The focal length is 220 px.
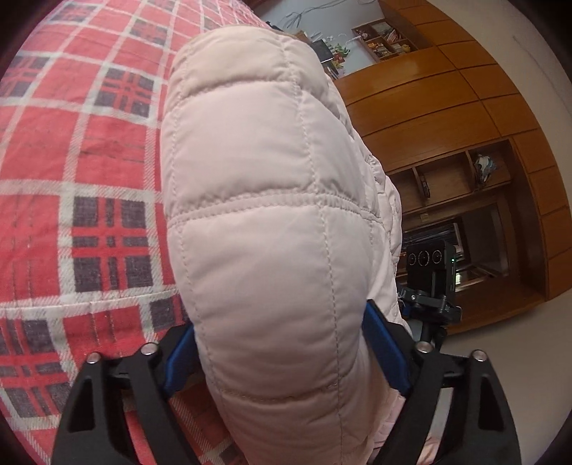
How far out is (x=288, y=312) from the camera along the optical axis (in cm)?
6.7

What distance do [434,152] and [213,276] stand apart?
1.845 metres

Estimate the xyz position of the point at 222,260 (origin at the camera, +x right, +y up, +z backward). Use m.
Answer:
(-0.020, -0.005, -0.067)

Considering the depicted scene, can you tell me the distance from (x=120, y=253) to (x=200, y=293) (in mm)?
49

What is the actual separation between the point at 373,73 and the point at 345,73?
3.440 feet

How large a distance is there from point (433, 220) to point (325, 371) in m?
2.393

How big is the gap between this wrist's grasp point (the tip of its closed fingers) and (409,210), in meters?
2.053

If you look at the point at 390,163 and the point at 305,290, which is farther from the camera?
the point at 390,163

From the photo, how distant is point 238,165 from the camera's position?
6.7cm

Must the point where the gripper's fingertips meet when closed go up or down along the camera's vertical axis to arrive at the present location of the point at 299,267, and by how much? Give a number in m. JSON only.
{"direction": "up", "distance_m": 0.027}

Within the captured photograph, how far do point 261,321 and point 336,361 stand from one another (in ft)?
0.116

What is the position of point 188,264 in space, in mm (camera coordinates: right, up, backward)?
(-33, -7, -70)

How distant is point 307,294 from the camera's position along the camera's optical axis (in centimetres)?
6.9

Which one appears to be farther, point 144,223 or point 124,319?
point 144,223

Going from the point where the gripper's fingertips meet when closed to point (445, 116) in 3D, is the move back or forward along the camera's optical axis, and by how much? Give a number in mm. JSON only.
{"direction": "forward", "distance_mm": 1049}

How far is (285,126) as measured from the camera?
2.87 inches

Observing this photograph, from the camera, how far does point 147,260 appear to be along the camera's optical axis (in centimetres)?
9.2

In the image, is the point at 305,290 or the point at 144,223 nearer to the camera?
the point at 305,290

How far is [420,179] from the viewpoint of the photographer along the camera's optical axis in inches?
58.76

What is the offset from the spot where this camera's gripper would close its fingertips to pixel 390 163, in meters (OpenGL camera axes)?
(0.838, 0.673, -1.406)

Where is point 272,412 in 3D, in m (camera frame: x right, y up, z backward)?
(-0.005, -0.071, -0.072)

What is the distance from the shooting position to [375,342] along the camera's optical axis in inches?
3.40

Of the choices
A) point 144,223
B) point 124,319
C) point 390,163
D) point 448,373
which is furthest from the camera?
point 390,163

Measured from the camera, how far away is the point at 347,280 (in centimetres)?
7.8

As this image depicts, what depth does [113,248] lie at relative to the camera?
0.078m

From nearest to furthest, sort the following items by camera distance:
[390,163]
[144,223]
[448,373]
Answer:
[448,373] → [144,223] → [390,163]
